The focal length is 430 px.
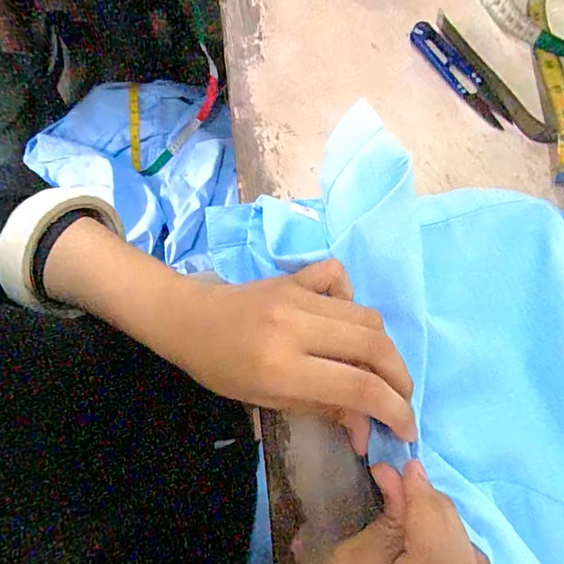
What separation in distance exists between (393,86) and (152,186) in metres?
0.600

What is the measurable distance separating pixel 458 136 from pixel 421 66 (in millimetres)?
66

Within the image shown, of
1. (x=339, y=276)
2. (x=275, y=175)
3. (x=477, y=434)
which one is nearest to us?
(x=339, y=276)

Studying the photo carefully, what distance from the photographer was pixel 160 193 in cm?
82.4

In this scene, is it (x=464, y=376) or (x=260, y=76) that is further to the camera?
(x=260, y=76)

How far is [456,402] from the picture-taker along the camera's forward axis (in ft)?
0.840

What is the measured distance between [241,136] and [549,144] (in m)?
0.233

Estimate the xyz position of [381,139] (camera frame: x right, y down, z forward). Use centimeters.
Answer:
(5.3, -7.5, 22.6)

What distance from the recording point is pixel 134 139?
0.857 m

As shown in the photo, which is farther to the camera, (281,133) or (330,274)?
(281,133)

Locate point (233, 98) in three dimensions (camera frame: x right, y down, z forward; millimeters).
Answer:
(-38, -146, 337)

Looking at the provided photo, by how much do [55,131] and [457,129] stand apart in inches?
33.67

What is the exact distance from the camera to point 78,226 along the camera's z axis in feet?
0.957

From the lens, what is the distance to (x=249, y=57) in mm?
342

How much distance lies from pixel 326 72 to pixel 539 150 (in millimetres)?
174

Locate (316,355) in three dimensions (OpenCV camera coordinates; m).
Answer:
(0.016, 0.033, 0.193)

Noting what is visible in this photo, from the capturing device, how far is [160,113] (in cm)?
86.3

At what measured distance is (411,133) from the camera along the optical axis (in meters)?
0.327

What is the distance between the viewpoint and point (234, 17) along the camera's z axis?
35.7cm

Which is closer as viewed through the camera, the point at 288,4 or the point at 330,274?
the point at 330,274

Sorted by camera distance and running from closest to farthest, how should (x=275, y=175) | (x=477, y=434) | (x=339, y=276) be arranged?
(x=339, y=276) → (x=477, y=434) → (x=275, y=175)

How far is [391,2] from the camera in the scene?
13.91 inches

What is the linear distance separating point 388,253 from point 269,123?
158 mm
